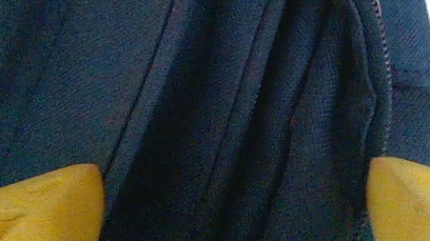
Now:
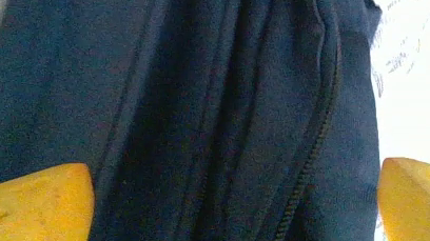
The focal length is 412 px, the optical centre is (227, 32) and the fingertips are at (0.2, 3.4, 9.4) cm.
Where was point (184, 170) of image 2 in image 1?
out of view
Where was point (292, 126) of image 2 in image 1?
[325, 220]
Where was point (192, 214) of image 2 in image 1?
out of view
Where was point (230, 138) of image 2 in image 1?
[244, 216]
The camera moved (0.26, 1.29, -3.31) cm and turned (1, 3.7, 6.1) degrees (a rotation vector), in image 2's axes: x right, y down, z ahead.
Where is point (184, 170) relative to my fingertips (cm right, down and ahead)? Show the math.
Same point in image 1: out of view, so can't triangulate
Estimated depth: about 12.9 cm
Right of the camera = (x - centre x) * depth / focal length = (184 - 227) * 12.9 / 412 = -1.3 cm
Down from the camera = (y - centre y) * depth / focal length = (170 - 32) * 12.9 / 412 = 4.3 cm
Offset = (right, down, depth) - fingertips = (-1.3, 4.3, 12.9) - (0.2, 3.4, 9.4) = (-1.5, 0.9, 3.5) cm
Between the fingers? no
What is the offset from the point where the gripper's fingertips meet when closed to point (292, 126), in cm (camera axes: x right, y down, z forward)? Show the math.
Same point in image 1: (325, 220)
Lens distortion: small
With the camera's turn undone = (325, 220) rotated by (-1, -3.7, -6.1) degrees = (318, 216)
Parallax in y = 216 - 126 = 90 px
Pixels from centre = 216 - 32 = 184 px
Depth = (focal length * move down - pixels from centre * move ahead) / parallax = (412 * 1.29 - 184 * (-3.31)) / 90 = (531.48 - (-609.04)) / 90 = 1140.52 / 90 = 12.7 cm
Right of the camera = (x - centre x) * depth / focal length = (292 - 227) * 12.7 / 412 = 2.0 cm
Down from the camera = (y - centre y) * depth / focal length = (126 - 32) * 12.7 / 412 = 2.9 cm
Offset = (right, down, depth) - fingertips = (2.0, 2.9, 12.7) - (0.2, 3.4, 9.4) = (1.8, -0.5, 3.3) cm
Between the fingers? no
